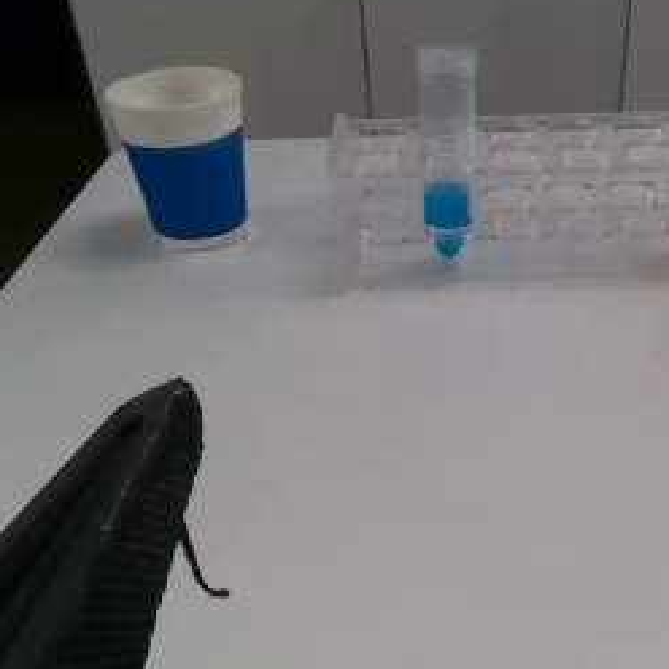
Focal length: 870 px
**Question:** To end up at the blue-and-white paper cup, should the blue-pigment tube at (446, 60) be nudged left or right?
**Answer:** left

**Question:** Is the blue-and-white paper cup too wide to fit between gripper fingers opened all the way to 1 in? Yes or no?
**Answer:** Yes

